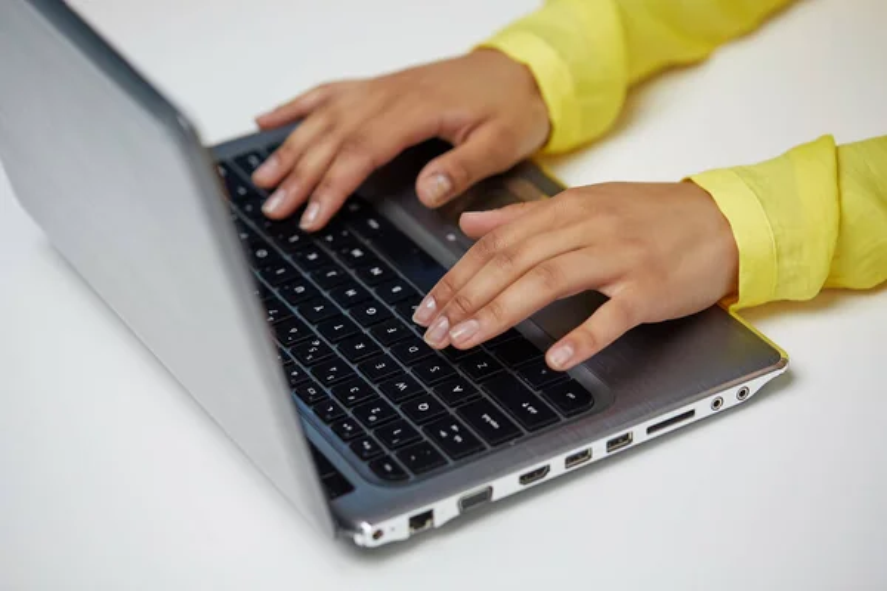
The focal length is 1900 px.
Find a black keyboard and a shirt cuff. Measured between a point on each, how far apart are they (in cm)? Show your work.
Black keyboard: at (382, 343), depth ≈ 100.2 cm
Shirt cuff: at (745, 235), depth ≈ 104.5 cm
Difference in the image plane ≈ 20.7 cm
Depth difference = 104.5 − 100.2 = 4.3 cm
Distance = √(difference in the image plane² + depth difference²) = √(20.7² + 4.3²) = 21.1 cm
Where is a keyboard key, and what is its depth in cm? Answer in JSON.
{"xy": [521, 402], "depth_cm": 95.1}
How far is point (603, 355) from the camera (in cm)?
99.2
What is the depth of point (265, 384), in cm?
82.7
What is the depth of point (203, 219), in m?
0.780
